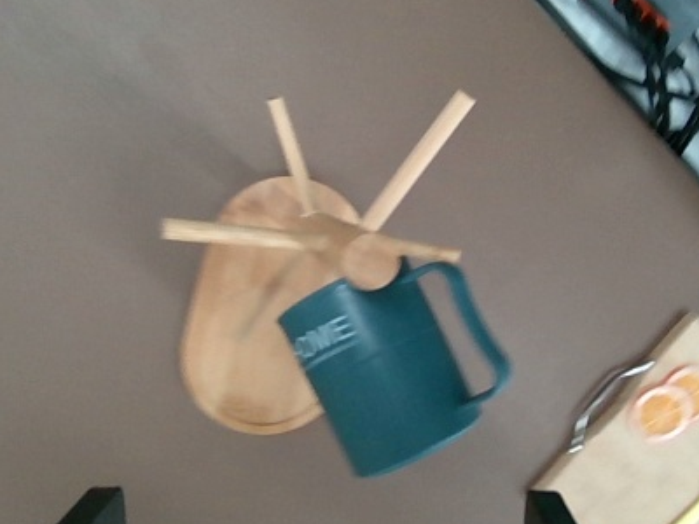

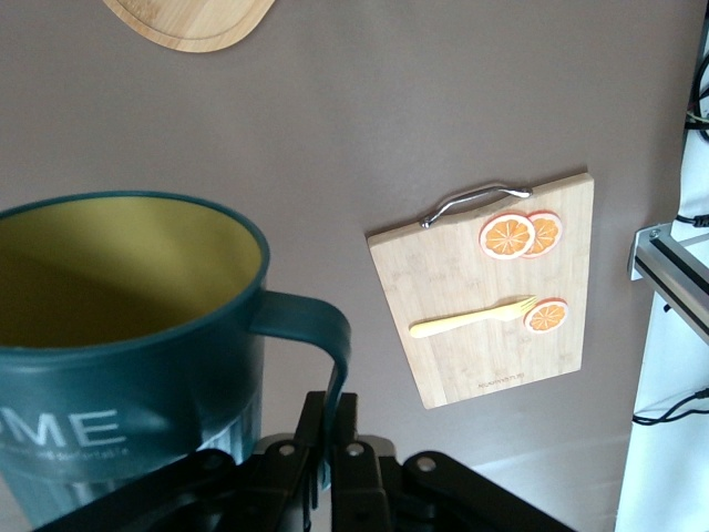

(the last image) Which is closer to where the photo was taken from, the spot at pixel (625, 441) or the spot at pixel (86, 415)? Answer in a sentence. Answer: Comparing the spot at pixel (625, 441) and the spot at pixel (86, 415), the smaller distance from the camera belongs to the spot at pixel (86, 415).
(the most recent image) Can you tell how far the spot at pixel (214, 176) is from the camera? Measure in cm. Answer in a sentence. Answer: The depth of the spot at pixel (214, 176) is 40.5 centimetres.
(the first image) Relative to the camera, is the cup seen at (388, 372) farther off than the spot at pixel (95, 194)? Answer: no
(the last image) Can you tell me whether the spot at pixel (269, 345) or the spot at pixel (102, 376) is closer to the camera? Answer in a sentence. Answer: Comparing the spot at pixel (269, 345) with the spot at pixel (102, 376), the nearer to the camera is the spot at pixel (102, 376).
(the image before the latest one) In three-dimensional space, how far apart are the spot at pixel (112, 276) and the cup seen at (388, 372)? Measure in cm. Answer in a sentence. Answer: The Euclidean distance from the spot at pixel (112, 276) to the cup seen at (388, 372) measures 30.1 centimetres.
